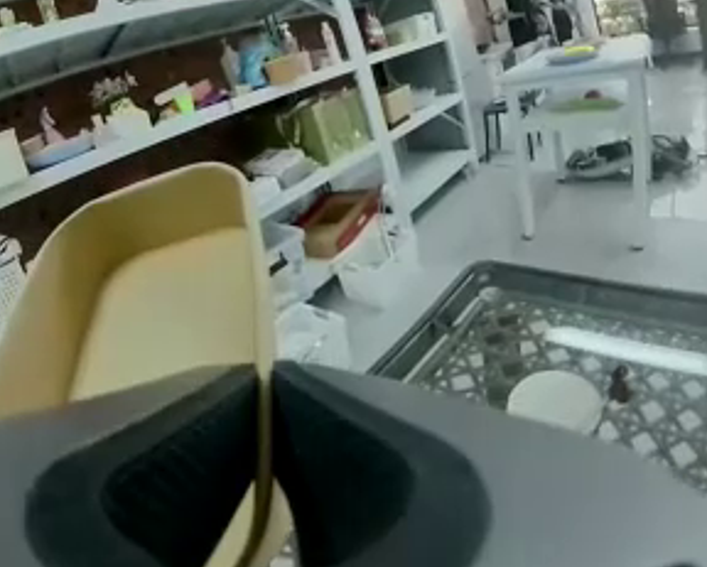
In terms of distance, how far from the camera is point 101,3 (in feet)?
2.615

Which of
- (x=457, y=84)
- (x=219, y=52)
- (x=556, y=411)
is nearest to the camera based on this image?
(x=556, y=411)

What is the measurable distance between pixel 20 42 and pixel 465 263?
2.003 meters

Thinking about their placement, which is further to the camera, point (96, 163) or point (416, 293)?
point (416, 293)

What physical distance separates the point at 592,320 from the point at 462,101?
238.0 centimetres

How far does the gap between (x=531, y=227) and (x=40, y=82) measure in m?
2.414

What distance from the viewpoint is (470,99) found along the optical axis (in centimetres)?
257.3

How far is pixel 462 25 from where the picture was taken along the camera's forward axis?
2.401 m

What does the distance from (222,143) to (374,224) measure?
951 mm

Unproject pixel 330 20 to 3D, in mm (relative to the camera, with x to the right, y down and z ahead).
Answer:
(-87, -1763, 2105)

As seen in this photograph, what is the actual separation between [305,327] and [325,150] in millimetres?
777

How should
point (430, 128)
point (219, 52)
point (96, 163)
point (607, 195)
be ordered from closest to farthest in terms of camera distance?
point (96, 163), point (219, 52), point (607, 195), point (430, 128)

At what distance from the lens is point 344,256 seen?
177.0cm

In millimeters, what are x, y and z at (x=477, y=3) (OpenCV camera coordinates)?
(1778, -3386, 3856)

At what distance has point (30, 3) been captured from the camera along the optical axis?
2.883ft

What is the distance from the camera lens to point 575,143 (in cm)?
223.6

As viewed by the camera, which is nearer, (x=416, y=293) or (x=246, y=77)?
(x=246, y=77)

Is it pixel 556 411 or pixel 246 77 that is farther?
pixel 246 77

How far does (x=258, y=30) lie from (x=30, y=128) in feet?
4.584

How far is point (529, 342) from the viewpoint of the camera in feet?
1.664

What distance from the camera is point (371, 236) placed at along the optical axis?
192.2 centimetres

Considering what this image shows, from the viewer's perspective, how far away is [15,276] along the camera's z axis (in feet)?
2.581

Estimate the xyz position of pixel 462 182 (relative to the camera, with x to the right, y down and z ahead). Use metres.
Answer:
(0.804, -0.691, 2.626)
